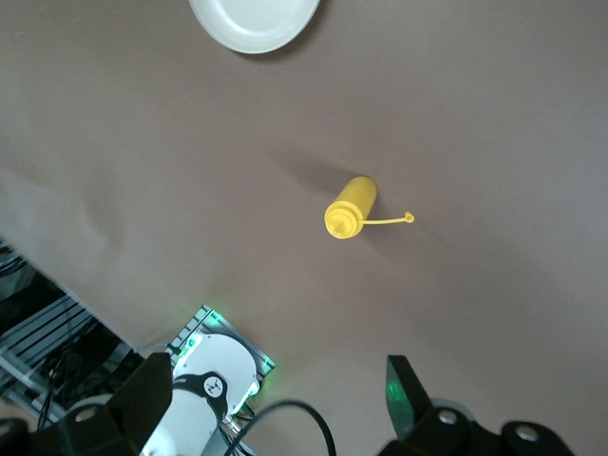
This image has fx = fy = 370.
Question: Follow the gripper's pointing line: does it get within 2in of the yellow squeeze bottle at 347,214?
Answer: No.

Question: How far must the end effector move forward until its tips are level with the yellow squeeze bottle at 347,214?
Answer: 27.3cm.

